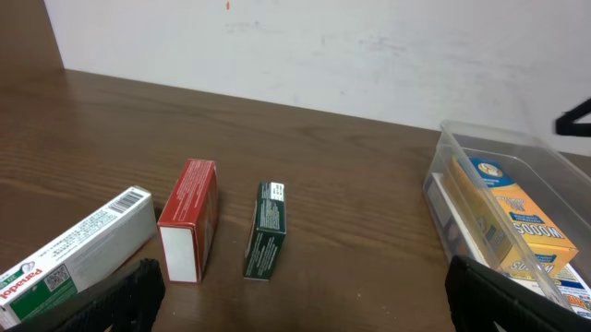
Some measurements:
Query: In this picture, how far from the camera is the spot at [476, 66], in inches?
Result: I'd say 20.6 inches.
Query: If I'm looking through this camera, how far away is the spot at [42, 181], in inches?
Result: Estimated at 13.4 inches.
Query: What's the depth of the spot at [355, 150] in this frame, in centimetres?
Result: 49.3 centimetres or so.
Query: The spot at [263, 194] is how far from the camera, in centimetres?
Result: It's about 26.8 centimetres away.
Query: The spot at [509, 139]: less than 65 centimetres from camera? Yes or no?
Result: yes
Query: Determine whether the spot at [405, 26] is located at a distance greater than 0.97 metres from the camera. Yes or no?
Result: no
